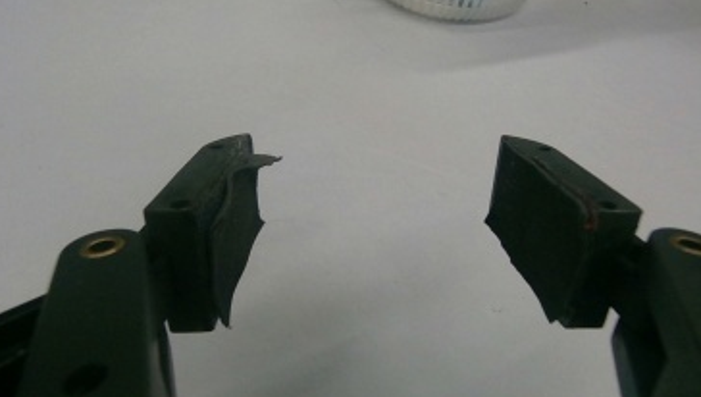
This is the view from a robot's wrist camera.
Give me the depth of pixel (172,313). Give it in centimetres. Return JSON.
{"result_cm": 8}
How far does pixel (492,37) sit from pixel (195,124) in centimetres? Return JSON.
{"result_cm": 21}
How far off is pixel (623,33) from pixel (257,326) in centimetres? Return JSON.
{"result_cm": 34}
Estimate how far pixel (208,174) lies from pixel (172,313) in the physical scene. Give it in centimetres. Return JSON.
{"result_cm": 3}
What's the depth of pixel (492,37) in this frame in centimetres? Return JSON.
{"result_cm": 28}
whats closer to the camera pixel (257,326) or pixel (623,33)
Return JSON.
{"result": "pixel (257,326)"}
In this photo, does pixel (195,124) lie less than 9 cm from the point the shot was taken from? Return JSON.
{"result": false}
